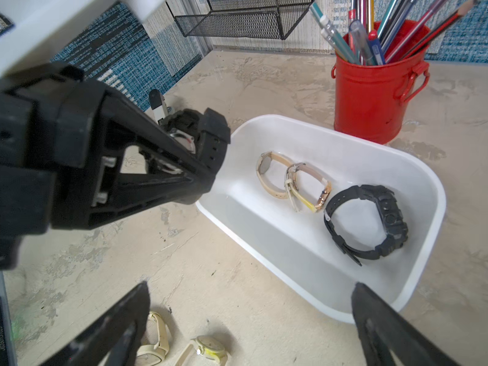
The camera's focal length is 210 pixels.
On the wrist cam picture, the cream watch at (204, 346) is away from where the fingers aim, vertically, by 5.5 inches down.
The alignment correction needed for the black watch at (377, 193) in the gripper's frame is 5.2 inches right and 0.8 inches down.
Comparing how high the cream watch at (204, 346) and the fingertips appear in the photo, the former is lower.
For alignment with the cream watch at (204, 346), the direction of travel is left.
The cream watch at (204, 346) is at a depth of 8.0 inches.
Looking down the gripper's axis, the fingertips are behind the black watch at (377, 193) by 5.0 inches.
